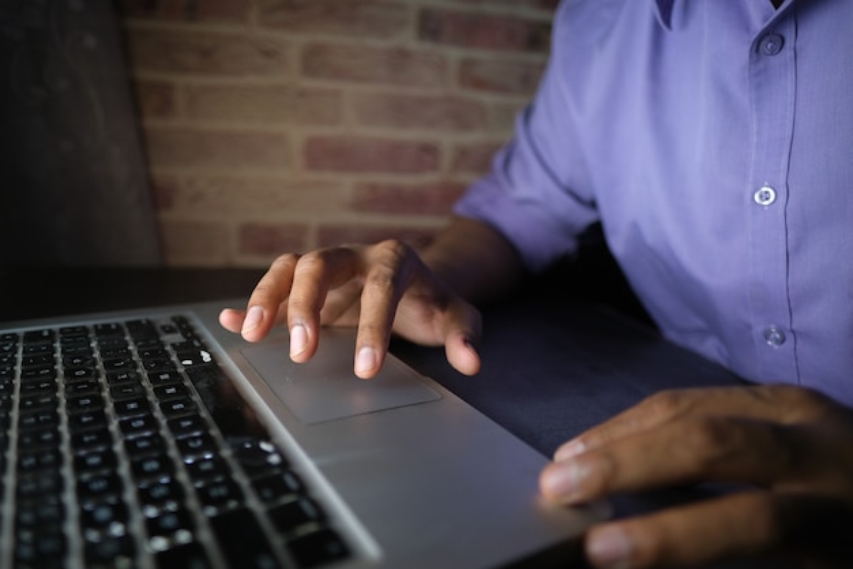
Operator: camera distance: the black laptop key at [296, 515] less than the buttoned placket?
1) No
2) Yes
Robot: 2)
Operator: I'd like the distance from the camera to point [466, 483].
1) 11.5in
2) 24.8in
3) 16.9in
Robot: 1)
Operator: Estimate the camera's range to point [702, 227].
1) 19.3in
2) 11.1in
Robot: 1)
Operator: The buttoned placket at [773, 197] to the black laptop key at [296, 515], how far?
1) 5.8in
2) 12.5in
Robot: 2)
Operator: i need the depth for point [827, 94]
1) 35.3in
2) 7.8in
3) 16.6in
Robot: 3)
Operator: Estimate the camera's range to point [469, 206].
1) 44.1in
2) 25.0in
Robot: 2)
